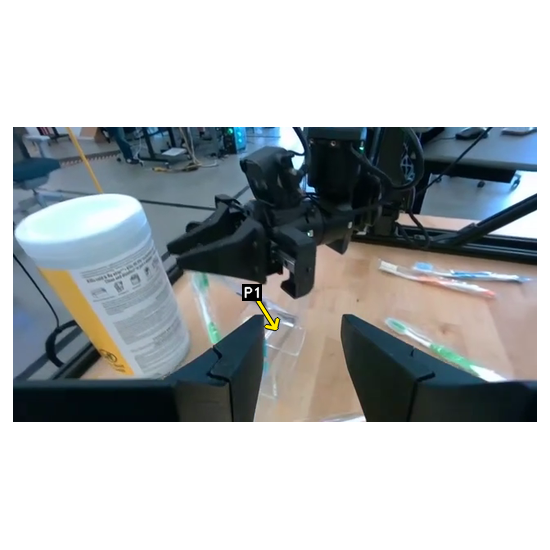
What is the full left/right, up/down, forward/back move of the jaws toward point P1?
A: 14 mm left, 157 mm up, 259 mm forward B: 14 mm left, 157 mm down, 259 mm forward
B
